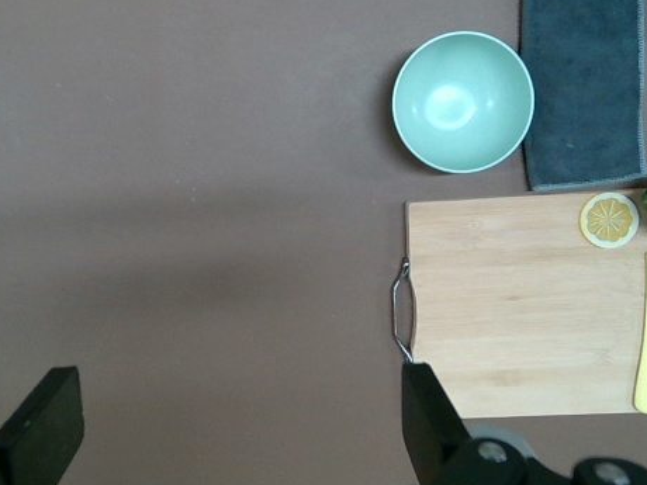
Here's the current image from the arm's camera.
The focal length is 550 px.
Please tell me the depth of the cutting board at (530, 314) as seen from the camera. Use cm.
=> Approximately 57.0 centimeters.
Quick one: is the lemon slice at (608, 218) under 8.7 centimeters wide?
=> Yes.
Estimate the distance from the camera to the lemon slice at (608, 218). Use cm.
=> Roughly 55.6 centimeters from the viewpoint.
